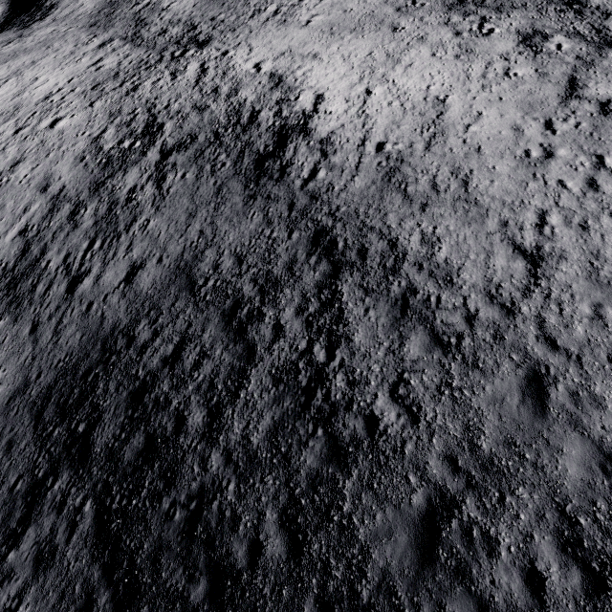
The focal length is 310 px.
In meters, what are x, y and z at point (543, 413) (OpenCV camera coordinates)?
(5.65, 2.56, 7.28)

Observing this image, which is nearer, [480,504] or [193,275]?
[480,504]

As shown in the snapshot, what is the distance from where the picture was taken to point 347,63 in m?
19.7

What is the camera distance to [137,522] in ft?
27.9

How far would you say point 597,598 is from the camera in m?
5.62

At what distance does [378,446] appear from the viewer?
777 cm

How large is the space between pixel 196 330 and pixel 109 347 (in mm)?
3683

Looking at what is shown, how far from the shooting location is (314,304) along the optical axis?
10359mm

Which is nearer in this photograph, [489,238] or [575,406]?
[575,406]

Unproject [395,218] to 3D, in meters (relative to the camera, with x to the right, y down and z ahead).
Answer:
(3.35, -3.28, 11.48)

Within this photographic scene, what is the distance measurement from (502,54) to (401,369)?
1979 centimetres

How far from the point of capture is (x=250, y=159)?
50.6ft

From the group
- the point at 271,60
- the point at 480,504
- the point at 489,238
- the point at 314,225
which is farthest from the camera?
the point at 271,60

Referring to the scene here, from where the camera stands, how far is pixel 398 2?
24.3m

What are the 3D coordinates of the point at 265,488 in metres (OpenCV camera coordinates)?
(-1.06, 4.76, 7.99)

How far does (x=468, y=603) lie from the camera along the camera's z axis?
19.7 feet

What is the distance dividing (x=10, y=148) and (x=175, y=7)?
27.6 m

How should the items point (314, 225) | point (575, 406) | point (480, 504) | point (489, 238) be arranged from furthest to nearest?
point (314, 225) → point (489, 238) → point (575, 406) → point (480, 504)

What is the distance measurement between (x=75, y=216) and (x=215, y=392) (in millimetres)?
13554

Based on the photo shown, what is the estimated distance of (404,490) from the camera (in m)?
7.17

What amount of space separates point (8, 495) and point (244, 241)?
11.7 m

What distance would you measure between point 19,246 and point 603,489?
79.5ft
